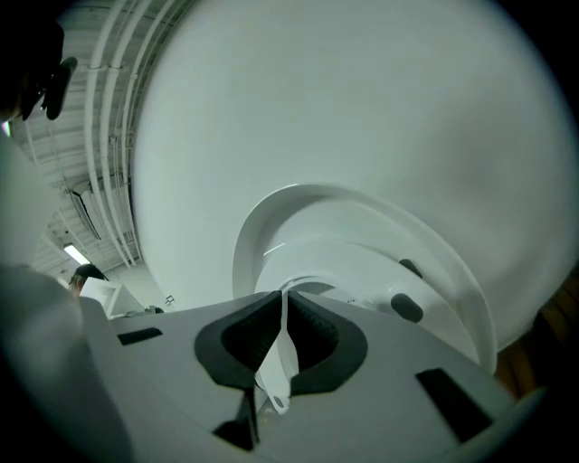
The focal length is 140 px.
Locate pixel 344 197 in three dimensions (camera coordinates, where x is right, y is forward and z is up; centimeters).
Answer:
(7.4, 16.6, 3.9)

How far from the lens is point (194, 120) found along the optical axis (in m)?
0.309

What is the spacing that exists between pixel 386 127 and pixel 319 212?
153 mm

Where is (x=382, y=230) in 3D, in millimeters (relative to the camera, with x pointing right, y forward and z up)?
(118, 149, -3)

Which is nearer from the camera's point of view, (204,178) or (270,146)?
(270,146)

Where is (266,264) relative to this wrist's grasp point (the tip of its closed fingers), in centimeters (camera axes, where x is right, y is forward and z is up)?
(-3.2, 14.6, -1.6)

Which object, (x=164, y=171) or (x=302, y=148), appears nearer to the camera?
(x=302, y=148)

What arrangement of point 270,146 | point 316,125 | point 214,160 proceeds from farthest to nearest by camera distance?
point 214,160 → point 270,146 → point 316,125

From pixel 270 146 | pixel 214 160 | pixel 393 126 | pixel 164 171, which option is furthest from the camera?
pixel 164 171

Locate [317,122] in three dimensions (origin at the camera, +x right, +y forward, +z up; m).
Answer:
(0.048, 0.176, 0.161)

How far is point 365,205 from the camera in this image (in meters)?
0.157

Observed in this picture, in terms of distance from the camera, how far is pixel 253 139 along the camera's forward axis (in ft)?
0.769

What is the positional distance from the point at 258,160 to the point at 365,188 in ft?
0.629

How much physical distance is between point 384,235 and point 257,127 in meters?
0.279

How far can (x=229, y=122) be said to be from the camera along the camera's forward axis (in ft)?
0.818

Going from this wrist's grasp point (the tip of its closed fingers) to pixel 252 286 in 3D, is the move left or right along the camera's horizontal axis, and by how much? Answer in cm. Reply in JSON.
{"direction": "left", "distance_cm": 6.4}

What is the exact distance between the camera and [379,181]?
0.157 m

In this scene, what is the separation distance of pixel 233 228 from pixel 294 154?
0.211m

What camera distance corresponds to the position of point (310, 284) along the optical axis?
0.201 m

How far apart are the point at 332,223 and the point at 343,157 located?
96 millimetres

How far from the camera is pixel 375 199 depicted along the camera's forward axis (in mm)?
143

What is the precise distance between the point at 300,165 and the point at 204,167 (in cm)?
28.8

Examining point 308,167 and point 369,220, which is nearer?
point 369,220

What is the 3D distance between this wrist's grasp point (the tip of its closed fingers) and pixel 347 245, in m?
0.113

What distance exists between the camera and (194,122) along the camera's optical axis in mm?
310

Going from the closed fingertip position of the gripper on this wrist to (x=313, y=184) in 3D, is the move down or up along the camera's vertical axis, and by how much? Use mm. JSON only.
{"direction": "up", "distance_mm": 107}

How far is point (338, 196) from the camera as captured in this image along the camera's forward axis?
0.169 metres
